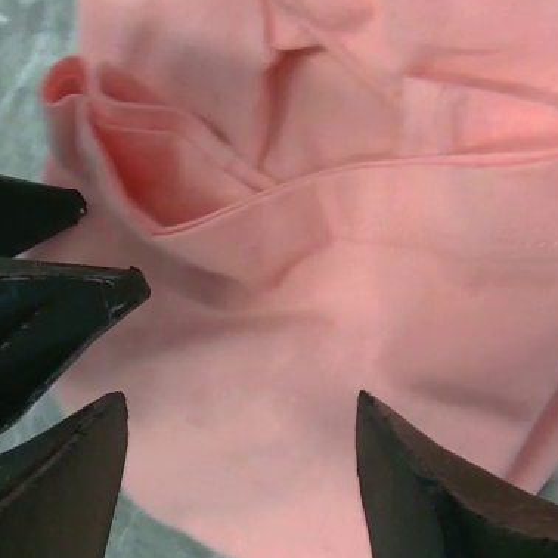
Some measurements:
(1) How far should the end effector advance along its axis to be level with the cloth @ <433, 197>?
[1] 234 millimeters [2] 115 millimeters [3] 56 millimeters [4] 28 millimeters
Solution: [3] 56 millimeters
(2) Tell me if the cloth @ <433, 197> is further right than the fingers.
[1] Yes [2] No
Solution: [1] Yes
